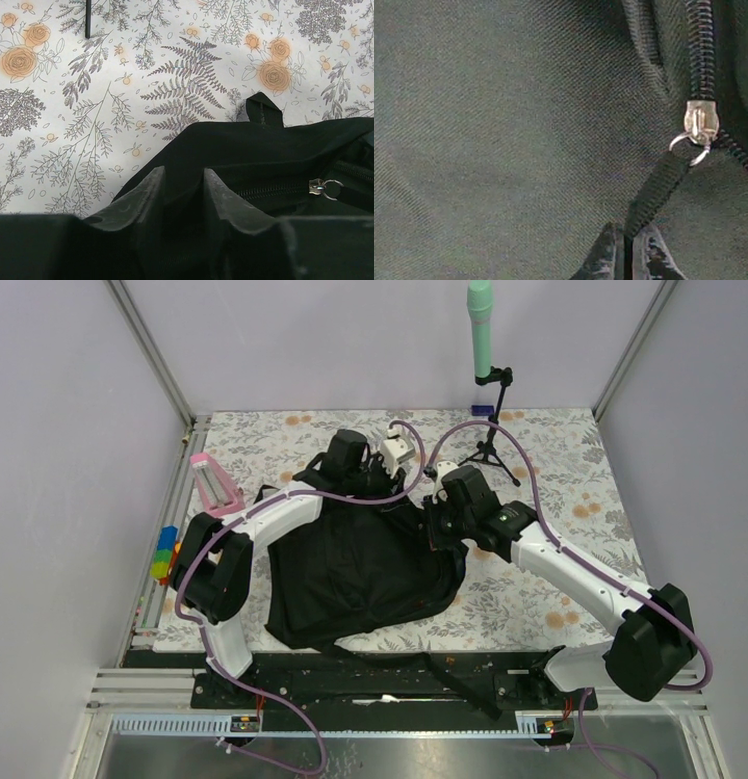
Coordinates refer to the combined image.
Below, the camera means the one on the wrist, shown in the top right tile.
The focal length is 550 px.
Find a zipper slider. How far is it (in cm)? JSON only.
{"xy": [700, 124], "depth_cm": 14.2}
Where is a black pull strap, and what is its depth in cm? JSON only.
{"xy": [661, 188], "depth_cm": 14.2}
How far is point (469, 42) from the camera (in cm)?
16.8
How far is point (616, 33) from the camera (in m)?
0.156
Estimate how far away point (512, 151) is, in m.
0.178
